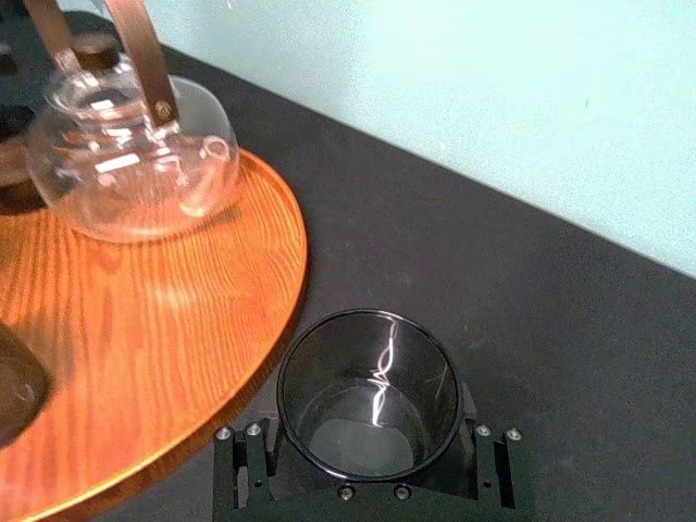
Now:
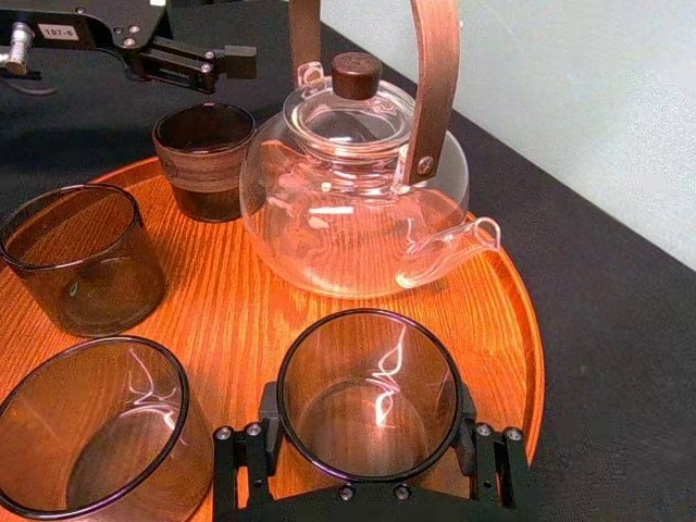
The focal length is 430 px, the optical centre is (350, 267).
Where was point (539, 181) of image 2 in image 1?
[318, 121]
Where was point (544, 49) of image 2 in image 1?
[289, 13]
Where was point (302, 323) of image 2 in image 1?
[118, 268]
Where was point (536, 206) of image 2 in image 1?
[315, 140]
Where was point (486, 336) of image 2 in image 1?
[271, 239]
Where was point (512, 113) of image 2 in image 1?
[287, 72]
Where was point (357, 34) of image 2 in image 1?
hidden
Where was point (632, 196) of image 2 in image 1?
[382, 116]
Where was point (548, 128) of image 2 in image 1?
[314, 78]
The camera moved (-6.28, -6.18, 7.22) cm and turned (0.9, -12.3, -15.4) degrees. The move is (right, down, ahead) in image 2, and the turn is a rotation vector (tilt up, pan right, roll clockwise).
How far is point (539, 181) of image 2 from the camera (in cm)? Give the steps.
Match in image 1: (318, 121)
Lens distortion: small
Corrected for the turn = (318, 121) rotated by (-0.9, 12.3, 15.4) degrees = (449, 135)
Shift in x = 449 − 539 = -90 px
Pixels from centre = 449 − 350 = 99 px
Depth = (focal length × move right − pixels from centre × move ahead) ÷ shift = (430 × (-6.28) − 99 × 7.22) ÷ (-90) = (-2700.4 − 714.78) ÷ (-90) = -3415.18 ÷ (-90) = 37.9 cm
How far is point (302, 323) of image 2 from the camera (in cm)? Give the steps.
Match in image 1: (118, 268)
Lens distortion: small
Corrected for the turn = (118, 268) rotated by (-0.9, 12.3, 15.4) degrees = (232, 230)
Shift in y = 230 − 323 = -93 px
Pixels from centre = 230 − 267 = -37 px
Depth = (focal length × move down − pixels from centre × move ahead) ÷ shift = (430 × (-6.18) − (-37) × 7.22) ÷ (-93) = (-2657.4 − (-267.14)) ÷ (-93) = -2390.26 ÷ (-93) = 25.7 cm
